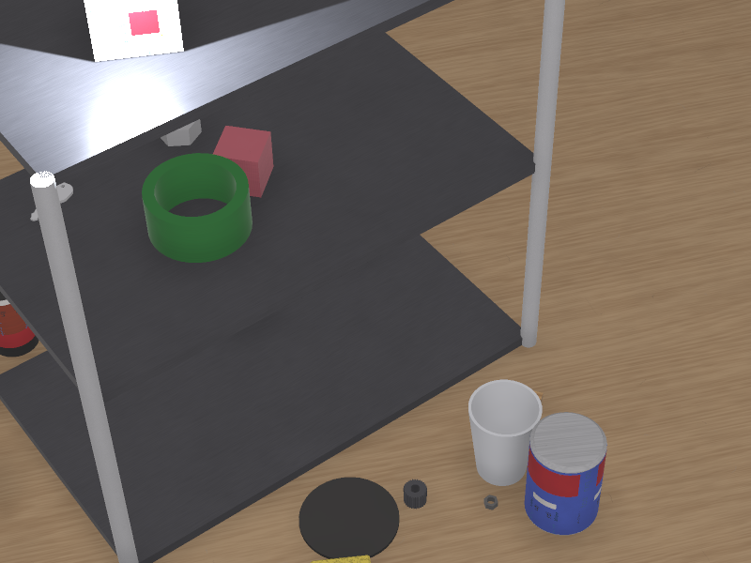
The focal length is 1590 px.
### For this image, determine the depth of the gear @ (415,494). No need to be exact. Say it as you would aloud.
one hundred sixty centimetres

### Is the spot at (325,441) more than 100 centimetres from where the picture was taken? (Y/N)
Y

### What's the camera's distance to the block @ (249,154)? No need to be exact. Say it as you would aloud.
one hundred fifty-one centimetres

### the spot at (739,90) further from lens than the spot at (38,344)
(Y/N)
Y

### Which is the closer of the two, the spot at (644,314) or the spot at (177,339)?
the spot at (177,339)

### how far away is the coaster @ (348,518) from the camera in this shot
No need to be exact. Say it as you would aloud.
one hundred sixty centimetres

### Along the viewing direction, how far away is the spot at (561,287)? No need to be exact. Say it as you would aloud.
one hundred eighty-two centimetres

